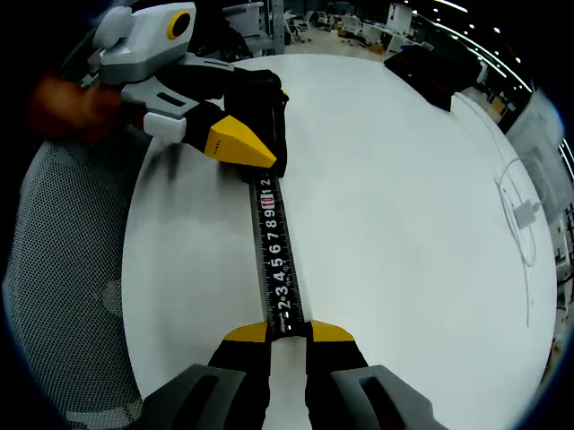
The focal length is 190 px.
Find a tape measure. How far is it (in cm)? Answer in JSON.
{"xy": [278, 277], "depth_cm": 11.6}
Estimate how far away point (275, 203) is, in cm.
13.9
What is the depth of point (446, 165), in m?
0.18
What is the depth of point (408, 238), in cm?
14.9
